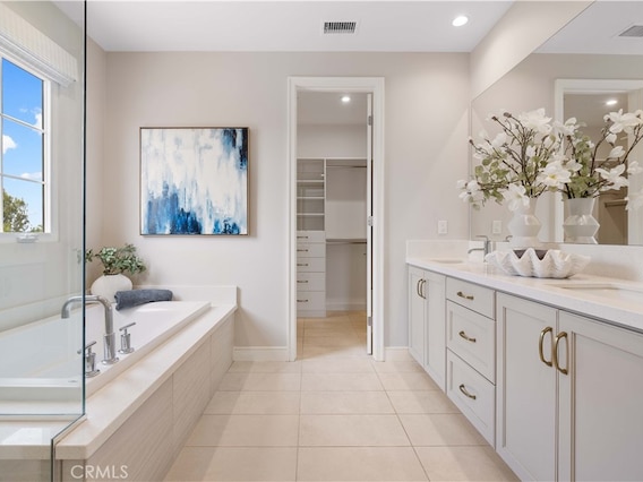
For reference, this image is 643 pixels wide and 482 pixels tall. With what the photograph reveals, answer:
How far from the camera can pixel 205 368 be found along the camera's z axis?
6.63 ft

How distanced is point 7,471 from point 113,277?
183cm

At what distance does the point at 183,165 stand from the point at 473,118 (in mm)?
2387

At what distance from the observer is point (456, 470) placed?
4.96ft

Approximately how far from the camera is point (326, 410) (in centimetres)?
200

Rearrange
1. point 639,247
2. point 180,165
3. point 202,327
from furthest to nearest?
point 180,165 → point 202,327 → point 639,247

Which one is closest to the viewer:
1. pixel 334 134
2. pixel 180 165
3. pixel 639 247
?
pixel 639 247

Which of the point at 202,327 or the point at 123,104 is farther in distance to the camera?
the point at 123,104

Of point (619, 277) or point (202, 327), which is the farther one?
point (202, 327)

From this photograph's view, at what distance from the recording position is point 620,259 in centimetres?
158

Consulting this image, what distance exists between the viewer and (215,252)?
2767 millimetres

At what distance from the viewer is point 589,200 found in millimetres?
1683

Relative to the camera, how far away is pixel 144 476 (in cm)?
125

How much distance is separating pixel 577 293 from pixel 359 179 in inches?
151

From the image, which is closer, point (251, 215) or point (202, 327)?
point (202, 327)

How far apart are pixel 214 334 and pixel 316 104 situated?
9.17 ft

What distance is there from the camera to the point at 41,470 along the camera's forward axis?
3.03ft

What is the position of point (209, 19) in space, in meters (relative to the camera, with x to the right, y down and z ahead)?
(-0.79, -1.56, 2.36)

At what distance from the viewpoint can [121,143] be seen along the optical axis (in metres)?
2.73

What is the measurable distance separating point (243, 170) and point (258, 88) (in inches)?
26.9

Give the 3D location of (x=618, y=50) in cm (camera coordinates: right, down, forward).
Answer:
(136, -87, 158)

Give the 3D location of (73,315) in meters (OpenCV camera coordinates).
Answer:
(-0.81, 0.24, 1.08)

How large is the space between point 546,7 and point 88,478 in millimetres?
3036
